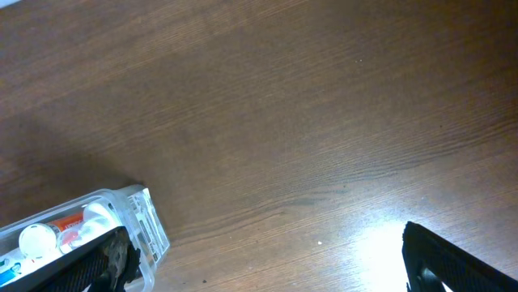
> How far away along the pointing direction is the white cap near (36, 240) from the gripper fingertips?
Approx. 11.6 cm.
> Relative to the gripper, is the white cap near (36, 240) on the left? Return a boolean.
True
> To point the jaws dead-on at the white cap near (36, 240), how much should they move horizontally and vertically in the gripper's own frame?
Left by 21.2 cm; down by 11.6 cm.
